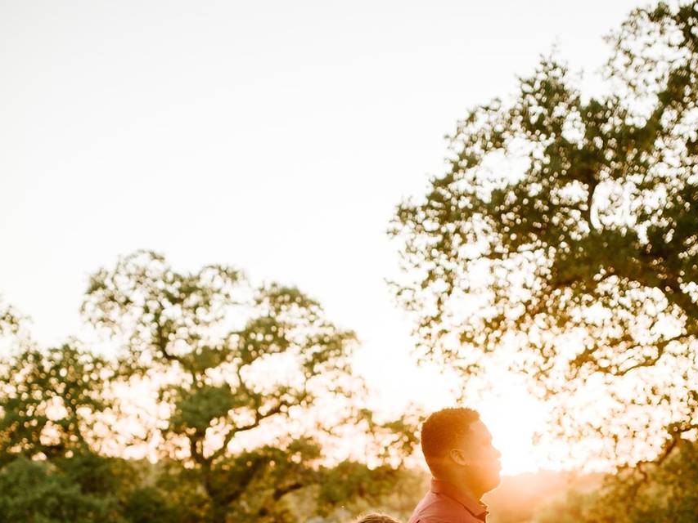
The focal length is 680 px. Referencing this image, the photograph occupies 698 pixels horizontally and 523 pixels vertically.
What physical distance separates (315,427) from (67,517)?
1045 cm

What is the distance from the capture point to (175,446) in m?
29.4

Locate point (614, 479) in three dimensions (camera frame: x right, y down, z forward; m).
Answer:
(6.17, 5.06, 15.61)

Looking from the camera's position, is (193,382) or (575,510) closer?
(193,382)

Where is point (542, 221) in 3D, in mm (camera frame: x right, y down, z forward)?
(4165, -852, 14479)

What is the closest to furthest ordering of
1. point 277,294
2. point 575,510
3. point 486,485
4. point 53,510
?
point 486,485, point 53,510, point 277,294, point 575,510

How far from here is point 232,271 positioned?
31.7 metres

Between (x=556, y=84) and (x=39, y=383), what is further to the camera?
(x=39, y=383)

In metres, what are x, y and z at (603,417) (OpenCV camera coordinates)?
(5.51, 3.39, 14.56)

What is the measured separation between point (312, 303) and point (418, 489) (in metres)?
16.2

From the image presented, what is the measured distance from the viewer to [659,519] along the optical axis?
20073 millimetres

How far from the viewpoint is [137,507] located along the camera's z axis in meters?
29.8

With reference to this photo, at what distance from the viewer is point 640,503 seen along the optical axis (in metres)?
21.6

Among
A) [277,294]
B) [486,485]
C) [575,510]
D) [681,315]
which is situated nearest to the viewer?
[486,485]

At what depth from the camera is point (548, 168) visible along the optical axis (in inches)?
553

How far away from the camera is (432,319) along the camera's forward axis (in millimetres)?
15621

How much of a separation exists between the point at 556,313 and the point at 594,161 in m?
3.30

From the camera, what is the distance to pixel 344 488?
28.8m

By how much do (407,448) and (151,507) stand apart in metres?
11.6

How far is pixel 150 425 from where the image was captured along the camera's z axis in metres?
29.9

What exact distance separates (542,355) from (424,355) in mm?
2667

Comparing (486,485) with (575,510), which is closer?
(486,485)

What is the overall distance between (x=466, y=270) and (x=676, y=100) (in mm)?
5658
